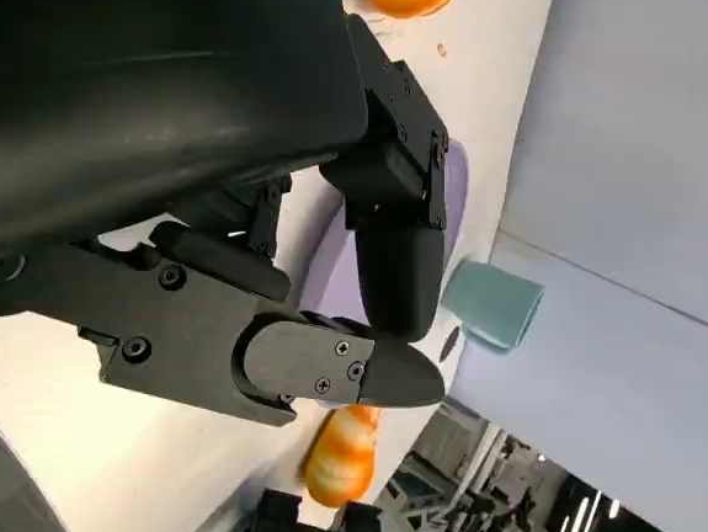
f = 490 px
Q1. Tell me how far into the scene the surface at (631, 85) sits, measured from the camera. In millimeters, please. Digits only.
A1. 454

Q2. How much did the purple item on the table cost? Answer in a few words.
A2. Can't tell from the photo.

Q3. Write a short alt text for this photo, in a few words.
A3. Black robot gripper above a cluttered tabletop

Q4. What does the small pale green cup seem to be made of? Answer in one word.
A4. Plastic

Q5. How far is the plate @ (458, 187) away from the surface at (565, 442) (millimeters)? Digits only.
A5. 552

Q6. How far off is the surface at (260, 446) from whoever took this picture (millimeters)? Digits only.
A6. 334

Q7. Order the surface at (314, 517) and the plate @ (458, 187) by distance to the camera: which is closest?
A7. plate @ (458, 187)

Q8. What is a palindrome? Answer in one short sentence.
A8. A palindrome is a word or phrase that reads the same forwards and backwards.

